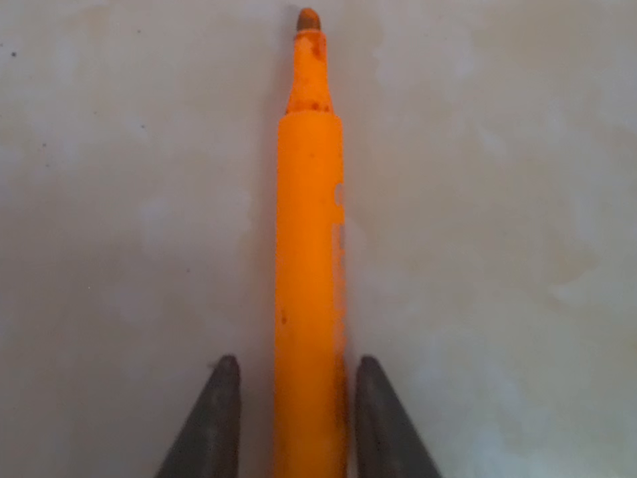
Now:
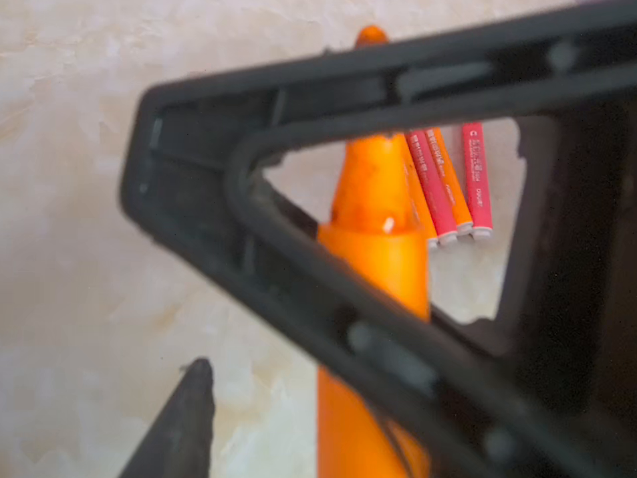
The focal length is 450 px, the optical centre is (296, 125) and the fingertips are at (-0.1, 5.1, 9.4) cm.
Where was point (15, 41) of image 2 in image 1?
out of view
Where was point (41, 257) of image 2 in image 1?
[453, 119]
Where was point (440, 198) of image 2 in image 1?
out of view
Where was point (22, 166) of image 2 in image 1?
out of view
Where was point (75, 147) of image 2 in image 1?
out of view
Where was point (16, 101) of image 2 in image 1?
out of view
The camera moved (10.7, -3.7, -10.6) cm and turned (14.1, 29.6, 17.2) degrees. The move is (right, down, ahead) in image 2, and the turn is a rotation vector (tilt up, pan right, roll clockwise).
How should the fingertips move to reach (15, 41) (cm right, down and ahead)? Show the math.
Same point in image 1: out of view, so can't triangulate
Depth ≈ 27.2 cm
Right of the camera ≈ -17.0 cm
Down from the camera ≈ -4.8 cm
Offset = (right, down, depth) − fingertips = (-17.0, -4.8, 27.2) − (-0.1, 5.1, 9.4) = (-16.9, -9.9, 17.8) cm
If I closed now, would that point be between the fingertips? no
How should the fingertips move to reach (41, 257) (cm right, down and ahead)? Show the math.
Same point in image 1: (453, 119)
Lens distortion: small
Without the rotation = (453, 119) rotated by (-14.1, -29.6, -17.2) degrees = (225, 220)
Disparity in x = 225 − 41 = 184 px
Pixels from centre = 225 − 296 = -71 px
Depth = (focal length × move right − pixels from centre × move ahead) ÷ disparity = (450 × 10.7 − (-71) × (-10.6)) ÷ 184 = (4815 − 752.6) ÷ 184 = 4062.4 ÷ 184 = 22.1 cm
Right of the camera ≈ -12.5 cm
Down from the camera ≈ 6.0 cm
Offset = (right, down, depth) − fingertips = (-12.5, 6.0, 22.1) − (-0.1, 5.1, 9.4) = (-12.4, 0.9, 12.7) cm
If I closed now, would that point be between the fingertips? no
